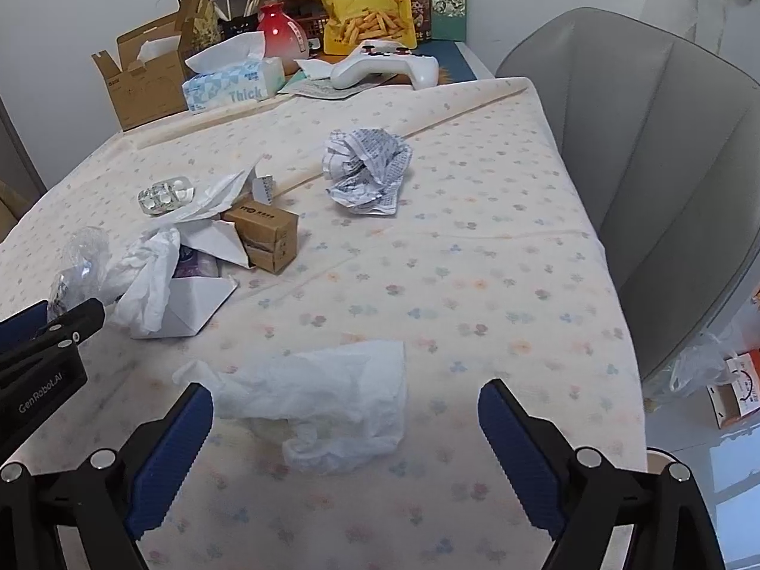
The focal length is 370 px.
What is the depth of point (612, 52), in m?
0.353
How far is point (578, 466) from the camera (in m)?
0.064
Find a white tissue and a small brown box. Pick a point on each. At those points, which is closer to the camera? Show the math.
White tissue: at (332, 407), depth: about 14.2 cm
Small brown box: at (265, 230), depth: about 21.4 cm
Comparison: 14.2 < 21.4
Closer: white tissue
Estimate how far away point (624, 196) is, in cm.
41.0
